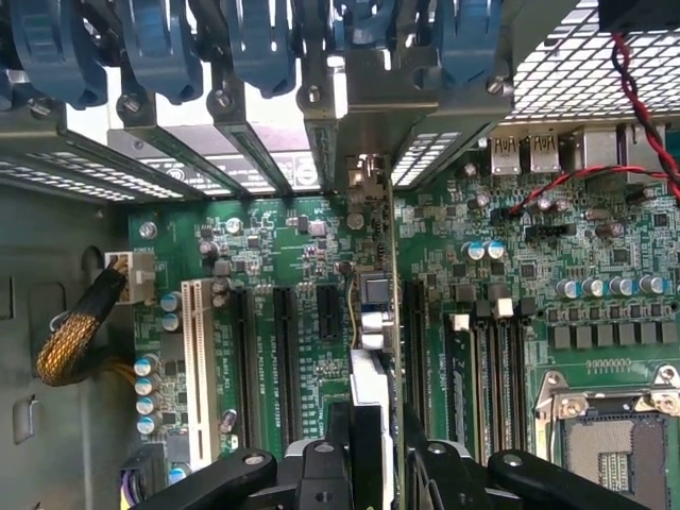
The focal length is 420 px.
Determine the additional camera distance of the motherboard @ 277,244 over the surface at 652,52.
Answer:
9.0 cm.
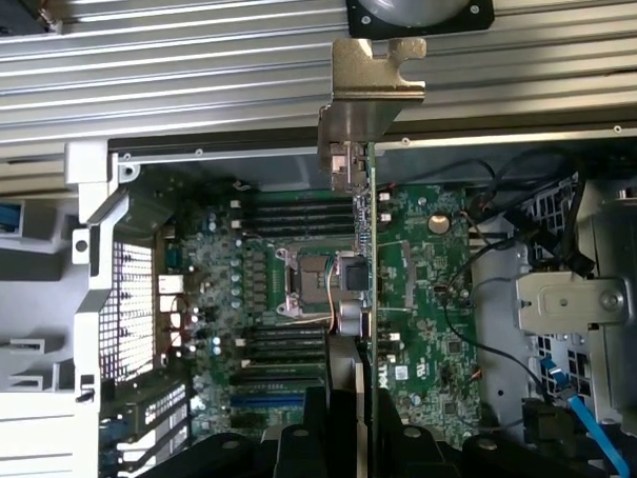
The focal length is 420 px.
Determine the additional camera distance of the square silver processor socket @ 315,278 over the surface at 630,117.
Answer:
13.8 cm.
